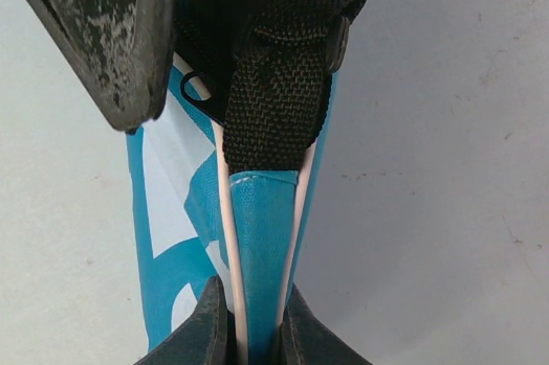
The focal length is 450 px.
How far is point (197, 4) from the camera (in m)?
0.105
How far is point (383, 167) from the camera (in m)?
0.354
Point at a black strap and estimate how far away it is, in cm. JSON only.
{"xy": [291, 48], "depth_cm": 9.6}
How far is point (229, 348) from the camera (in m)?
0.096
